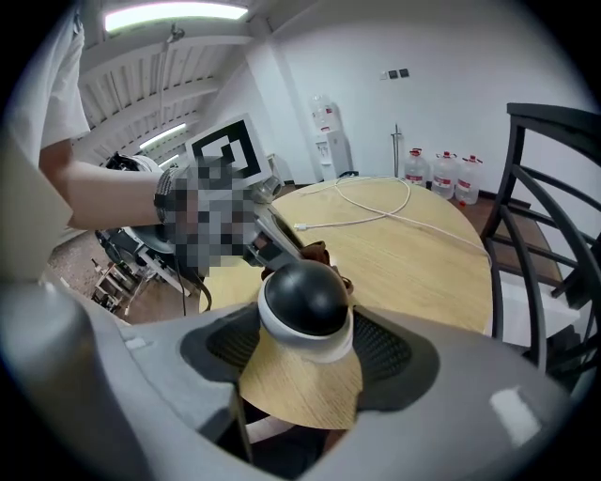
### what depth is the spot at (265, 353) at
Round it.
14 cm

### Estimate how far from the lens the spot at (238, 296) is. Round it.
22 cm

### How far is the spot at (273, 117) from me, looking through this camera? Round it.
167 cm

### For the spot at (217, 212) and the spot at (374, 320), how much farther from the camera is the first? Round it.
4 cm

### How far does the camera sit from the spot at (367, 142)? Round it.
143 cm

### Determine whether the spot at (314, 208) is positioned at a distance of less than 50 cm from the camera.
yes

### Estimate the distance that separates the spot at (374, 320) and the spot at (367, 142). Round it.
193 cm

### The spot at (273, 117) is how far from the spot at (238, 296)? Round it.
235 cm

